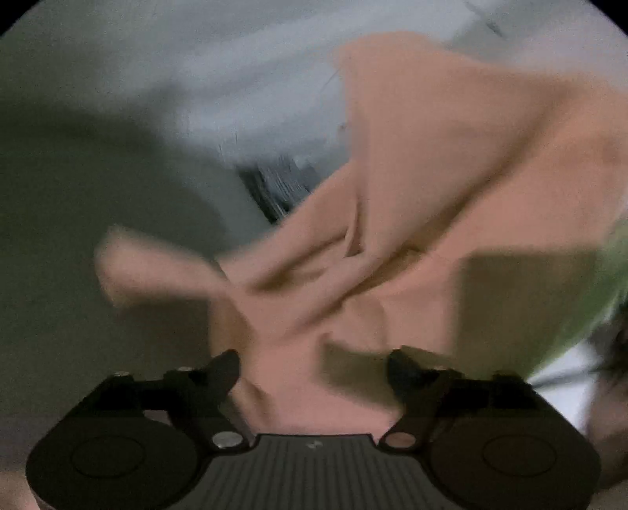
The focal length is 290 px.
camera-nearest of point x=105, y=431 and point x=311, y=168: Point x=105, y=431
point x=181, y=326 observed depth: 0.27 m
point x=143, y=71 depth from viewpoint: 0.29 m
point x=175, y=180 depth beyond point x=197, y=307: 0.11 m
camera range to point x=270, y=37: 0.35 m
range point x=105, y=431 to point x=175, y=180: 0.44 m
